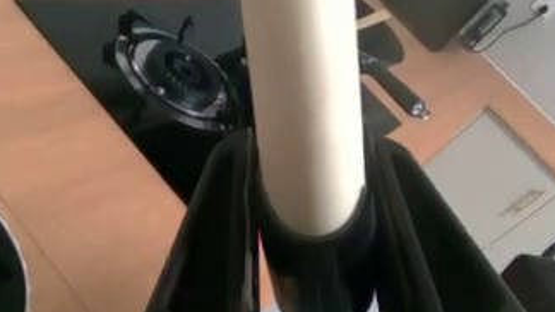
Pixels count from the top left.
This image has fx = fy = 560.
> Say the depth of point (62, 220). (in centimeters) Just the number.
51.5
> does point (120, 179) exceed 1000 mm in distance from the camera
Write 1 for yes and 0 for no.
0
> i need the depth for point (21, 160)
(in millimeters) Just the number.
534
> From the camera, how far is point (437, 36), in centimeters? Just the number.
170.1
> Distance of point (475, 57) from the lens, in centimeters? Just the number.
183.6
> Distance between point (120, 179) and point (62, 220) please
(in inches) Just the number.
3.8
